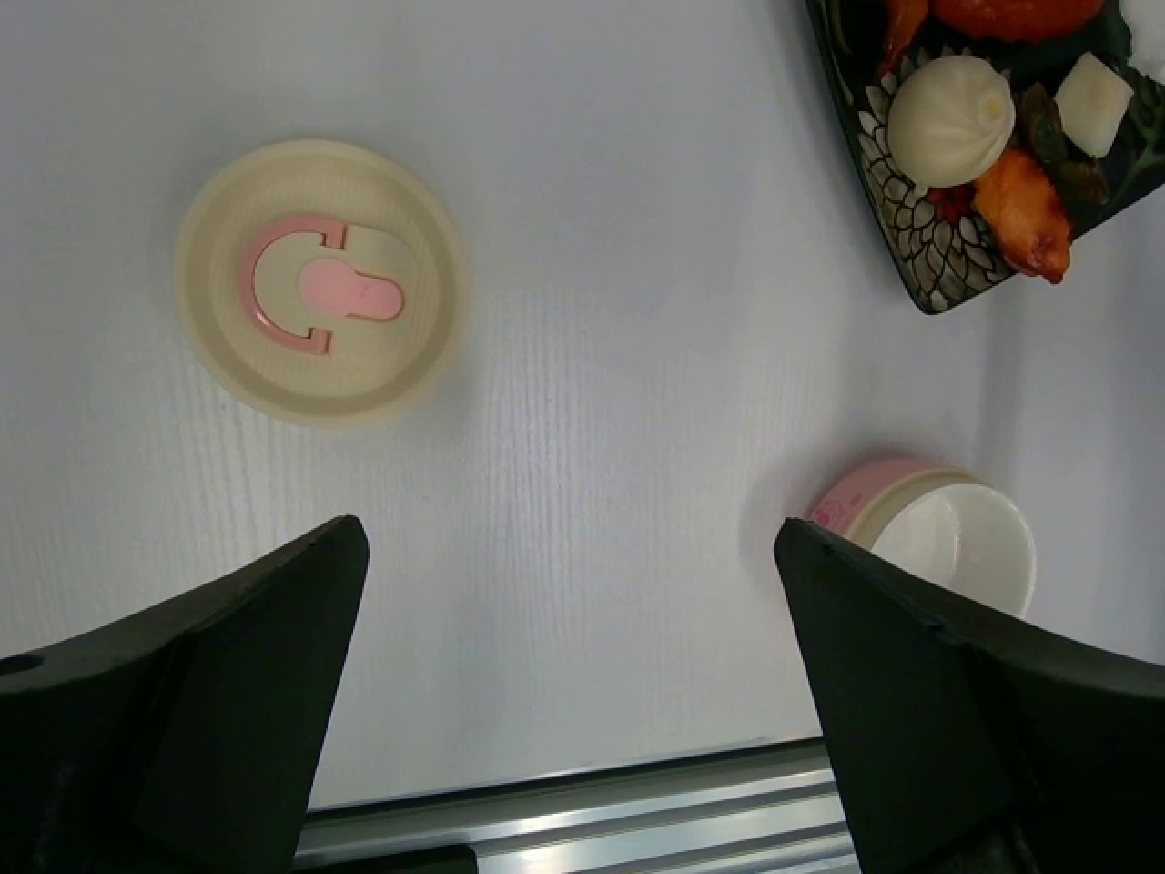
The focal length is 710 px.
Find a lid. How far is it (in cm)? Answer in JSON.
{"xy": [321, 274], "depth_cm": 28.6}
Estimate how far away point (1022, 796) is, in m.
0.069
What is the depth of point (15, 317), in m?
0.276
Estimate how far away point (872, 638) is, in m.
0.104
